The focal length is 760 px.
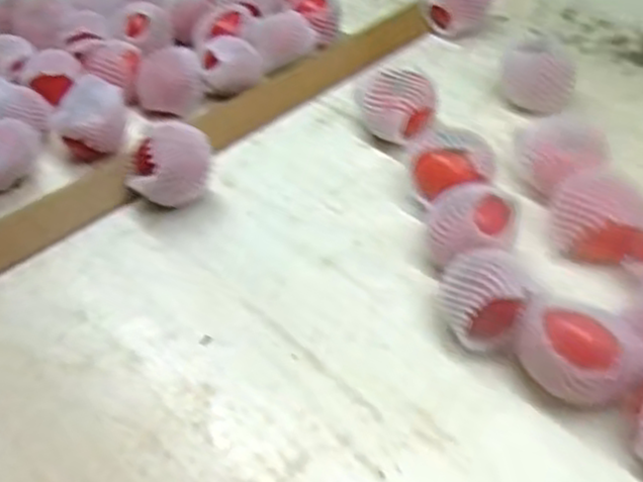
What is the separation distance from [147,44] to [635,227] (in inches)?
24.14

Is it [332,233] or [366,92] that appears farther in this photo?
[366,92]

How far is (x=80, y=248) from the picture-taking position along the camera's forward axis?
0.781m

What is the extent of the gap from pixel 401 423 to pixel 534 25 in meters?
0.653

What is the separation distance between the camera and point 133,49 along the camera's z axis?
3.065ft

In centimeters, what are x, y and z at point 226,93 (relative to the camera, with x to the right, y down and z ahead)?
(-11.8, -18.4, 93.5)

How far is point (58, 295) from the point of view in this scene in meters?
0.733

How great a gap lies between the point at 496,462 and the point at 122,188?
0.465 meters

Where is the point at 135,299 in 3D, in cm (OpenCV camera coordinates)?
(-18.2, 5.8, 73.1)

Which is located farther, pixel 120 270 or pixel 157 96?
pixel 157 96

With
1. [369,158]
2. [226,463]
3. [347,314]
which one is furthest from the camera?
[369,158]

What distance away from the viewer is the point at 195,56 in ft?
3.044

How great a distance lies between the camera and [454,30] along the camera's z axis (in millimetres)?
1040

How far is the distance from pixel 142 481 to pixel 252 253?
0.870 feet

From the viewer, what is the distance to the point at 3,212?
0.829 metres

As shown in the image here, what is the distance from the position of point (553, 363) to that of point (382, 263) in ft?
0.647

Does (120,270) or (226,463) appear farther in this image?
(120,270)

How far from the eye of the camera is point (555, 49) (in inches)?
35.57

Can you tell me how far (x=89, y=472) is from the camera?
2.016 ft

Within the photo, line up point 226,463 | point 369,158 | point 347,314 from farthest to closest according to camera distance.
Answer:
point 369,158
point 347,314
point 226,463

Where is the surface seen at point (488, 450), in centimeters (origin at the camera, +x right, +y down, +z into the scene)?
(12.9, 16.5, 63.8)

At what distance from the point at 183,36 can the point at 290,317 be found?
0.480 meters

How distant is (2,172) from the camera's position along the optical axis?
812mm
